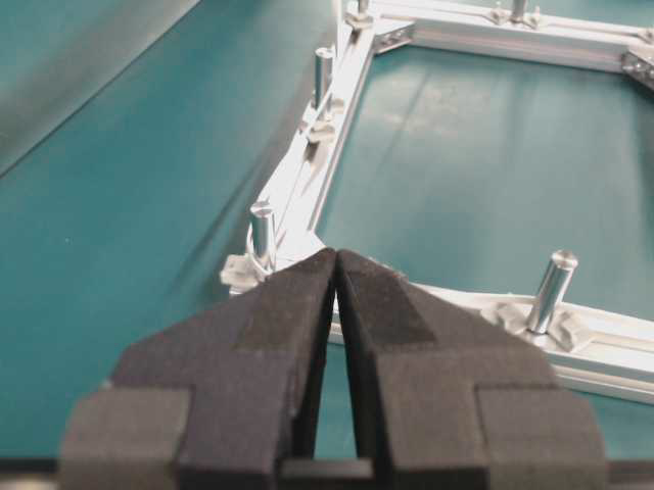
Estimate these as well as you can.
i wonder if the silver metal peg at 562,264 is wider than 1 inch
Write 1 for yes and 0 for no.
0

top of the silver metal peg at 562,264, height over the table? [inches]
3.2 inches

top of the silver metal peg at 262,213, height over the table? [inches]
3.2 inches

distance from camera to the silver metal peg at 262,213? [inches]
12.7 inches

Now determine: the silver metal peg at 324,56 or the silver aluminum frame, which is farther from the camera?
The silver metal peg

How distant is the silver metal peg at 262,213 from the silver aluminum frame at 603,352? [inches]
7.5 inches

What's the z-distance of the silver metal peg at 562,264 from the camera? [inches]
11.9 inches

